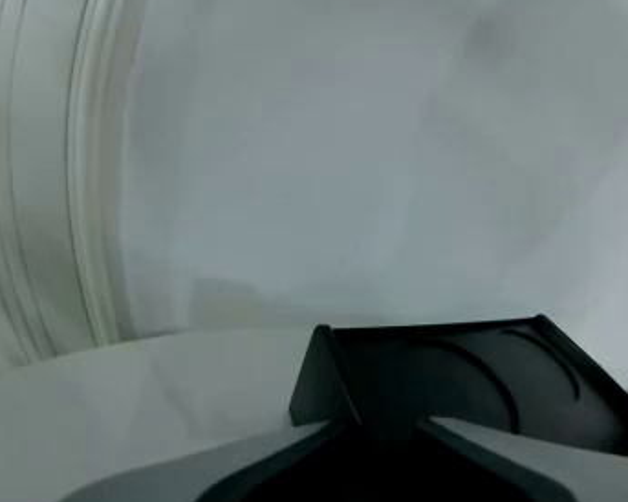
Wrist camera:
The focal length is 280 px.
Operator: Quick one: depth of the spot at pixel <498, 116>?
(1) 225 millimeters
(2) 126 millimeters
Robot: (1)
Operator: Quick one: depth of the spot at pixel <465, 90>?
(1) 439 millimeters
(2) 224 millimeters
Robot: (2)
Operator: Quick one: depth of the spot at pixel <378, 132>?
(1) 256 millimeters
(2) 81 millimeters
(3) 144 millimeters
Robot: (1)
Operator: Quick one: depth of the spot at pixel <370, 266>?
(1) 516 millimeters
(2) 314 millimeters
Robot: (2)
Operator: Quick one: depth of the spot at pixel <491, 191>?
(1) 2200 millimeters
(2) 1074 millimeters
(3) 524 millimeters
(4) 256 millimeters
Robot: (4)
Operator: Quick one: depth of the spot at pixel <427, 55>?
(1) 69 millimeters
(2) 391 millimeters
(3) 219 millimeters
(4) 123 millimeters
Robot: (3)
